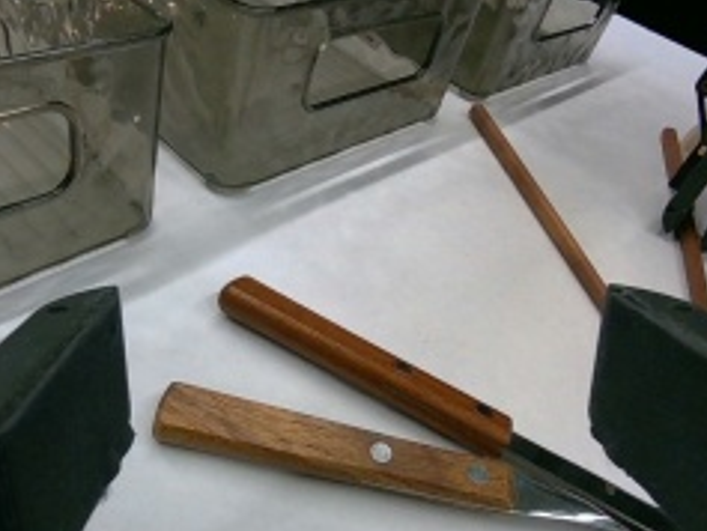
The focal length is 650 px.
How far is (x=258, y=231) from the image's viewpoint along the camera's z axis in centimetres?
24.7

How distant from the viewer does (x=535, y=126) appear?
375mm

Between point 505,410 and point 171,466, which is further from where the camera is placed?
point 505,410

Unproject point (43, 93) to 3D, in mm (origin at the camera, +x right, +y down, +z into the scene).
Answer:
(-80, -44, 163)

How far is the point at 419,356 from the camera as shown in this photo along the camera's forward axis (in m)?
0.222

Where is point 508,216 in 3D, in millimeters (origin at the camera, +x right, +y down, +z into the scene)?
(70, -22, 300)

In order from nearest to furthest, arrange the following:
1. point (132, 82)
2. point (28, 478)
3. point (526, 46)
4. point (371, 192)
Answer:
point (28, 478) → point (132, 82) → point (371, 192) → point (526, 46)

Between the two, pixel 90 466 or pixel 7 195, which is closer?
pixel 90 466

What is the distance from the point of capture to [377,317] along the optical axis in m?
0.230

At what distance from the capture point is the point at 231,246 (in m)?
0.238

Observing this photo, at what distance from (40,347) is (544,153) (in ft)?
1.045

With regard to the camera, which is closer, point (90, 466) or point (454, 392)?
point (90, 466)

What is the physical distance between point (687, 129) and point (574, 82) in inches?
3.00

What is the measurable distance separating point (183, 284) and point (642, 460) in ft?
0.531

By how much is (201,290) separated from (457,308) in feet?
0.311

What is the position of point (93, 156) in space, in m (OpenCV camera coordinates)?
(-0.078, -0.033, 0.190)

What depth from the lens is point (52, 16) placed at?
22.9 cm

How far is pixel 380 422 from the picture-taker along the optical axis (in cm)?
19.7

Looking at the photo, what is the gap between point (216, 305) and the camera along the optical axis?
0.702 feet

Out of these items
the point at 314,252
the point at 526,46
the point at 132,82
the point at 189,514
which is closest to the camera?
the point at 189,514

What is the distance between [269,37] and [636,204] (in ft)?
0.705

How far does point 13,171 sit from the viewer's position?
0.188 metres

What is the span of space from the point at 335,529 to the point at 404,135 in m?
0.212
